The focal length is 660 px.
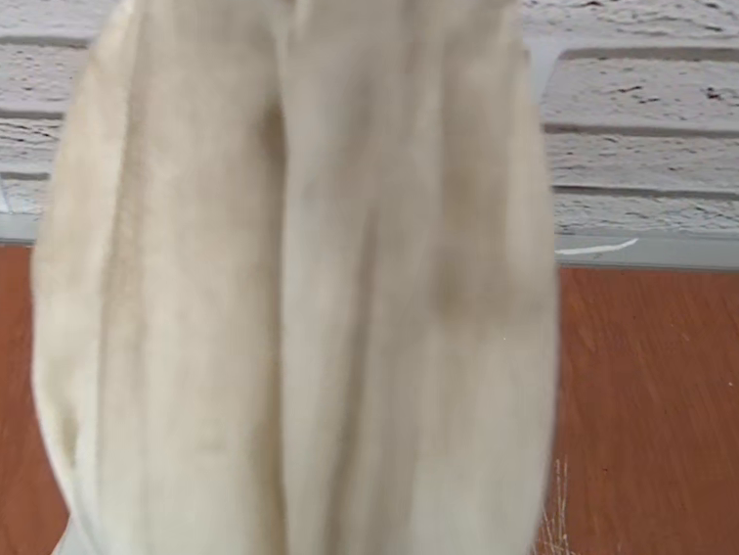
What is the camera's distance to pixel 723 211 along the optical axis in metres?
0.46

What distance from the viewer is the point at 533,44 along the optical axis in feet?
1.15

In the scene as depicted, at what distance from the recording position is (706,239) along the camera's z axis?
458mm

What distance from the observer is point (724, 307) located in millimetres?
416

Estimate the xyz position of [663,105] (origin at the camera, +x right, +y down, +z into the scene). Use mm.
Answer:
(155, -89, 389)

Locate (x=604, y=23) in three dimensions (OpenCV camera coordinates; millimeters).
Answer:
(112, -118, 346)

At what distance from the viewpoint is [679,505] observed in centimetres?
34.4

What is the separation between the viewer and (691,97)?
0.39 m

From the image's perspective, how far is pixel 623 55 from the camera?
362 millimetres

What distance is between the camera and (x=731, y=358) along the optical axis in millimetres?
396

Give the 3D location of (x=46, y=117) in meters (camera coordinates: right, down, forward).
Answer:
(-0.189, -0.086, 0.353)

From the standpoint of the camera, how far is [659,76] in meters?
0.38
